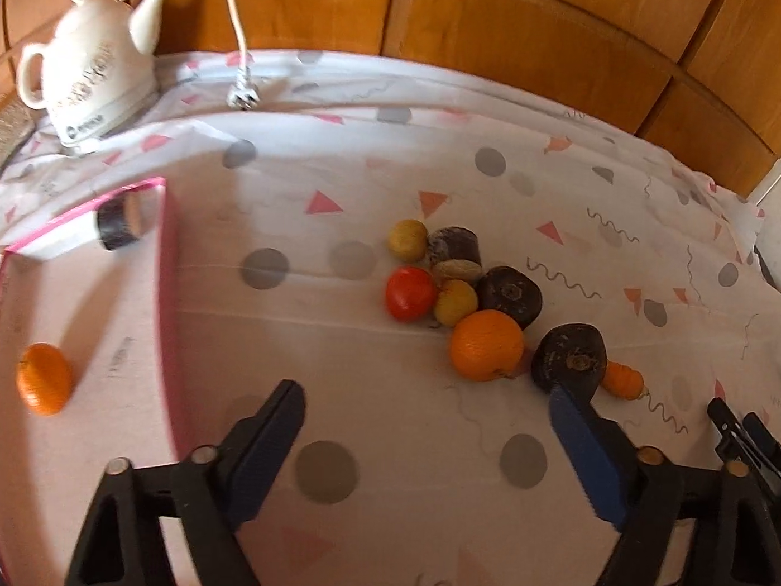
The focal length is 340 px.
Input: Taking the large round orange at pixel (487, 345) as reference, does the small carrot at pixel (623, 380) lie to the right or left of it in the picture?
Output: right
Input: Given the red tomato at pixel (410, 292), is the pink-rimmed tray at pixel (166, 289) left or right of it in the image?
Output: left
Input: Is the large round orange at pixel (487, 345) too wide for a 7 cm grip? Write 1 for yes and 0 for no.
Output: 0
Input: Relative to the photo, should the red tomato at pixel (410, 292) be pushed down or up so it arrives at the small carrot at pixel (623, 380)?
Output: down
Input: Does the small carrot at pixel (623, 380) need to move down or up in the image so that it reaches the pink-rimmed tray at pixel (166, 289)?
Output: up
